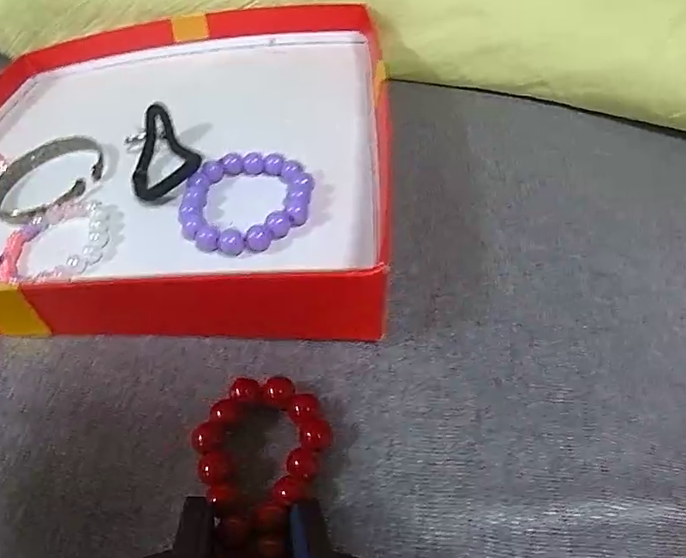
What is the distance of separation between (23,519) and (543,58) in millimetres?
365

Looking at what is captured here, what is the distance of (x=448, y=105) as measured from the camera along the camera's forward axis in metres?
0.313

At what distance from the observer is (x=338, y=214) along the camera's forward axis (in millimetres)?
204

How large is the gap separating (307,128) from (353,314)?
130 millimetres

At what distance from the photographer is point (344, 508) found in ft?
0.421

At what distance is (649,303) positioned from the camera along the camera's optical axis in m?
0.196

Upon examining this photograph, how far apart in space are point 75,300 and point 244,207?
78 mm

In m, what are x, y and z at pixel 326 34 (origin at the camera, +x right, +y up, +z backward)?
(-0.005, 0.170, -0.340)

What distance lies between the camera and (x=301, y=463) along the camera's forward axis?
12.9 centimetres

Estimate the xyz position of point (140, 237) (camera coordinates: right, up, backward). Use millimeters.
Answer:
(-80, 18, -199)

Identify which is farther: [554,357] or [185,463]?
[554,357]

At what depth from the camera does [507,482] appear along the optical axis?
0.445ft

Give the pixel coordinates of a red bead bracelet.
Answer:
(266,432)

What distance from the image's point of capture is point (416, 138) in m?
0.275

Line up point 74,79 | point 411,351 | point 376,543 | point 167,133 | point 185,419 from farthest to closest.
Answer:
point 74,79, point 167,133, point 411,351, point 185,419, point 376,543

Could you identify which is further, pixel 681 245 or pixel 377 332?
pixel 681 245

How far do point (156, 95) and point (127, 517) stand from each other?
25.6 centimetres

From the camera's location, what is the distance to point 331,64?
0.311 meters
